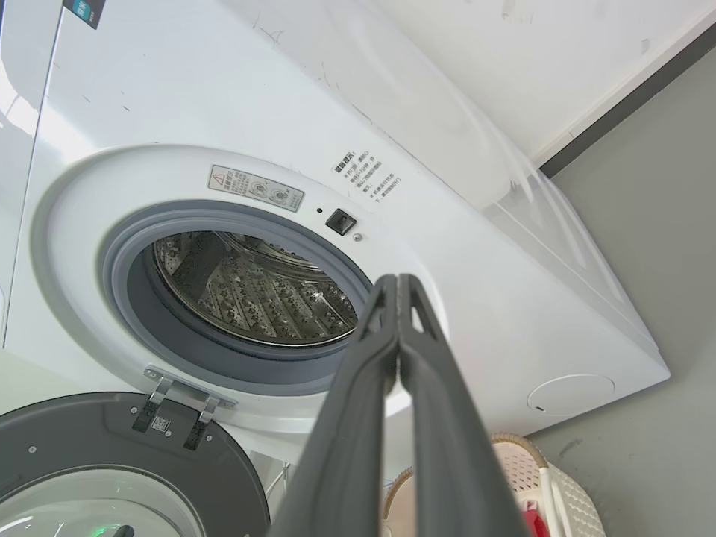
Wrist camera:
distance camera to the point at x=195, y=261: 66 cm
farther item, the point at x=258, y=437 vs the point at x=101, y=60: The point at x=258, y=437
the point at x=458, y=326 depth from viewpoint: 40 cm
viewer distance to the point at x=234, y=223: 37 cm
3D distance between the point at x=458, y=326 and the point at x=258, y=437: 43 cm
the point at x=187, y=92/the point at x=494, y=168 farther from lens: The point at x=494, y=168
